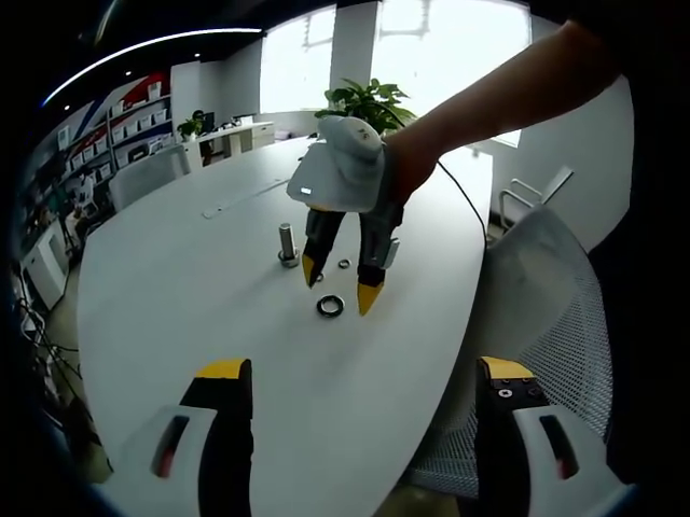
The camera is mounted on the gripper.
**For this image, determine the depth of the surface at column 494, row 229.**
1553 millimetres

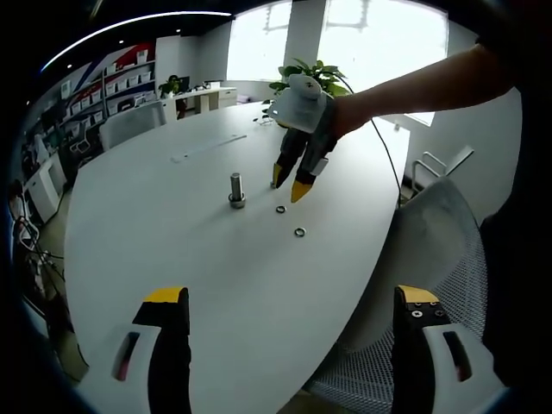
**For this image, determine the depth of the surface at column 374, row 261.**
280 millimetres

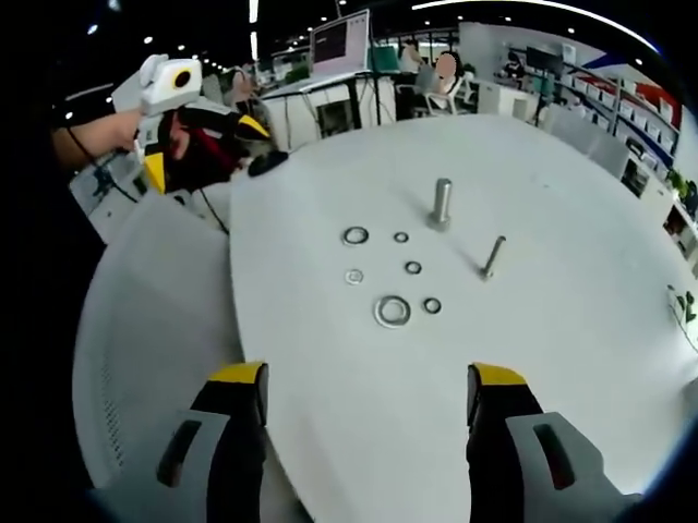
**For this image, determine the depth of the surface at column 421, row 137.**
512 millimetres

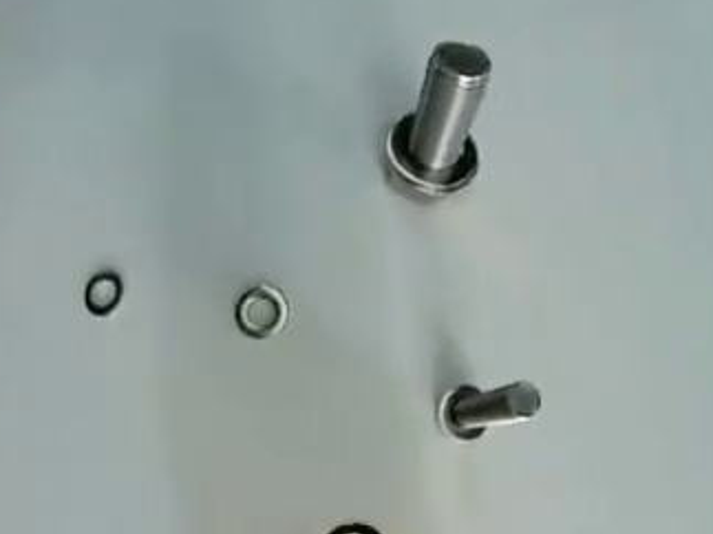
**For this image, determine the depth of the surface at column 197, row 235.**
180 millimetres

